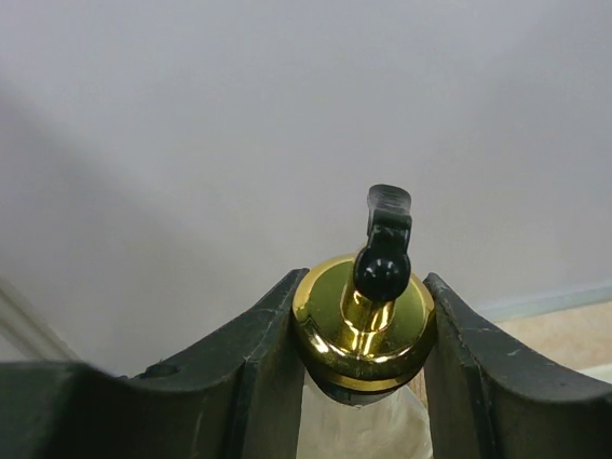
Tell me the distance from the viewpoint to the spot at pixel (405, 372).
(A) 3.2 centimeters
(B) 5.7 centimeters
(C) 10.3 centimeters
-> C
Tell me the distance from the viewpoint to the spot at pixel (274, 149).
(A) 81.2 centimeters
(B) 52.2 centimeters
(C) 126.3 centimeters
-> B
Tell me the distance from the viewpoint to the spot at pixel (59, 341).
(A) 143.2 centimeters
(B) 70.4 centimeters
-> B
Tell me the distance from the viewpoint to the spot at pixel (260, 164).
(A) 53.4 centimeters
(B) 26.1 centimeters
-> A
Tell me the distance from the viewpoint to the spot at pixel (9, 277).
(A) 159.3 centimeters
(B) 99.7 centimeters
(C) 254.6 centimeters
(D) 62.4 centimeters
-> D
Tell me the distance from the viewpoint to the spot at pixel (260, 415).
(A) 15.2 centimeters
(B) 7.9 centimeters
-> B
